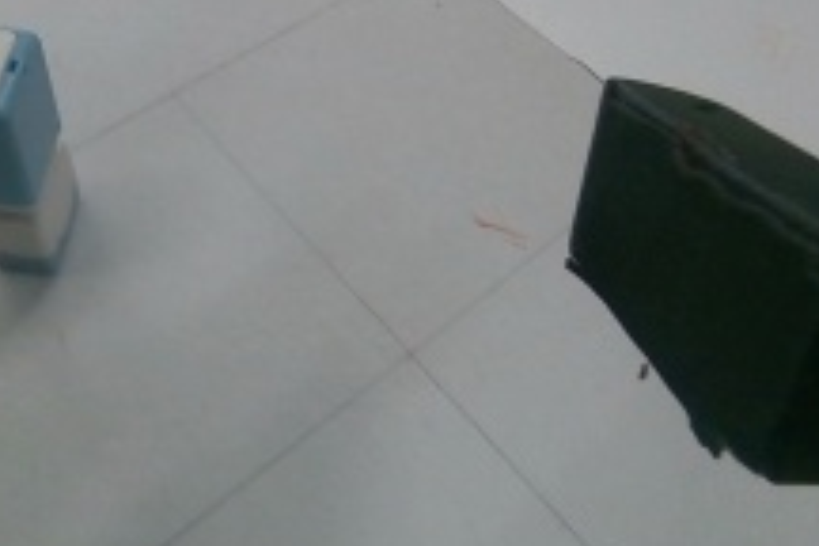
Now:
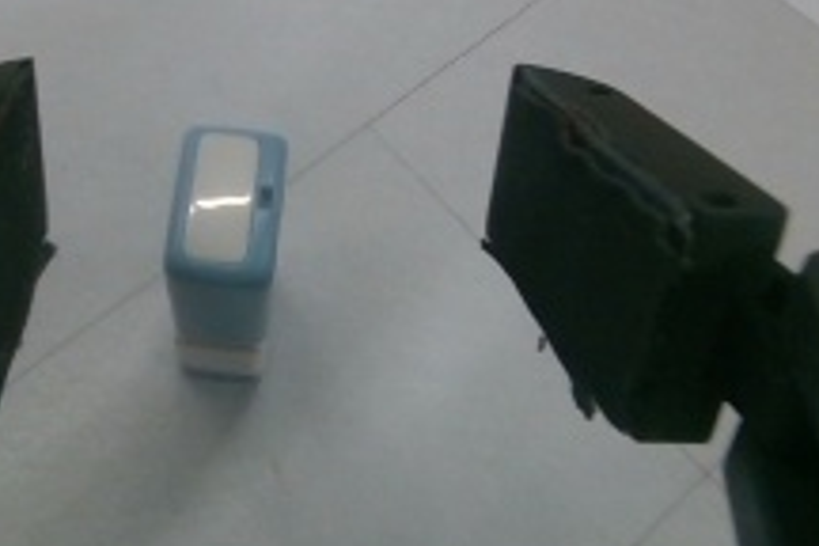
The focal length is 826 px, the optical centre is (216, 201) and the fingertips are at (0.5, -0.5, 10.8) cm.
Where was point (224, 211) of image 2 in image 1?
out of view
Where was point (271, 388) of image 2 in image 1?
[66, 281]
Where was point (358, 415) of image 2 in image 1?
[136, 304]
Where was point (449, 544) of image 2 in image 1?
[193, 400]
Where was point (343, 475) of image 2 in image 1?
[117, 347]
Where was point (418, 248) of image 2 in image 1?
[204, 186]
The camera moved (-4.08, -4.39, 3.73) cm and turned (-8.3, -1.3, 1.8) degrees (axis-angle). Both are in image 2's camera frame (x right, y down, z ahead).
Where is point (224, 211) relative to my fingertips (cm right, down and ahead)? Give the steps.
In image 1: out of view, so can't triangulate
Estimated depth ≈ 10.6 cm
Right of the camera = (x - centre x) × depth / focal length = (224 - 216) × 10.6 / 826 = 0.1 cm
Down from the camera = (y - centre y) × depth / focal length = (211 - 201) × 10.6 / 826 = 0.1 cm
Offset = (right, down, depth) - fingertips = (0.1, 0.1, 10.6) - (0.5, -0.5, 10.8) = (-0.4, 0.6, -0.2) cm
Is that point where the fingertips would close? yes
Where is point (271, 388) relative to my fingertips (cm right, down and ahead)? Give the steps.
In image 1: (66, 281)
Lens distortion: small
With the camera's turn undone = (66, 281) rotated by (8.3, 1.3, -1.8) degrees = (87, 165)
Disparity in y = 165 - 388 = -223 px
Pixels from centre = 165 - 201 = -36 px
Depth = (focal length × move down - pixels from centre × move ahead) / disparity = (826 × (-4.39) - (-36) × 3.73) / (-223) = (-3626.14 - (-134.28)) / (-223) = -3491.86 / (-223) = 15.7 cm
Right of the camera = (x - centre x) × depth / focal length = (271 - 216) × 15.7 / 826 = 1.0 cm
Down from the camera = (y - centre y) × depth / focal length = (388 - 201) × 15.7 / 826 = 3.6 cm
Offset = (right, down, depth) - fingertips = (1.0, 3.6, 15.7) - (0.5, -0.5, 10.8) = (0.5, 4.1, 4.9) cm
Is that point where the fingertips would close? no
